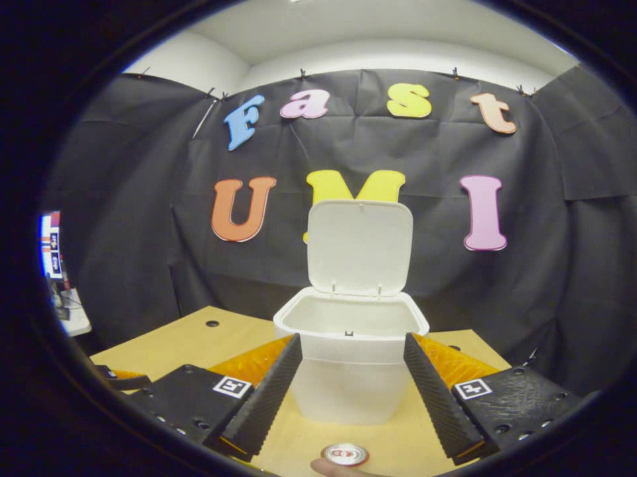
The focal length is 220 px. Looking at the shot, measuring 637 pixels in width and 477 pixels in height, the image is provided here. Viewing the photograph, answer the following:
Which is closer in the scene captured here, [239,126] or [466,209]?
[466,209]

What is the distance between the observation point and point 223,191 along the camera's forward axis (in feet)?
2.875

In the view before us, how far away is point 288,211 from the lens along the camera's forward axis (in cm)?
79.1

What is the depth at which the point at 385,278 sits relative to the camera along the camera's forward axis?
15.43 inches

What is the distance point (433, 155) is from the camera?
64.9 centimetres

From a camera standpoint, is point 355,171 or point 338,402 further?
point 355,171

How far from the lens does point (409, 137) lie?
2.231 feet

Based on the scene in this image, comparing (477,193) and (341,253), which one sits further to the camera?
(477,193)

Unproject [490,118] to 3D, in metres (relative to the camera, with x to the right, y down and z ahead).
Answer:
(0.667, -0.590, 0.516)

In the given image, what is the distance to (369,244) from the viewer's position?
38.8cm

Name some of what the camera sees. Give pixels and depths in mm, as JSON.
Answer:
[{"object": "open bin", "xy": [352, 371], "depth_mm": 218}]

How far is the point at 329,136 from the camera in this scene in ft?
2.528

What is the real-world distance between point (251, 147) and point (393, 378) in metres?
1.032

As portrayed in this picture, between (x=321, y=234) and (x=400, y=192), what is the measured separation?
0.429m

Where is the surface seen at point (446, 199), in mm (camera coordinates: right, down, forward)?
(432, -158, 626)

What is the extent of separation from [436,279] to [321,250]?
462 mm

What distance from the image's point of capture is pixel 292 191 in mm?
792

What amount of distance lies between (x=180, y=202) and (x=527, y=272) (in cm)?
158.9
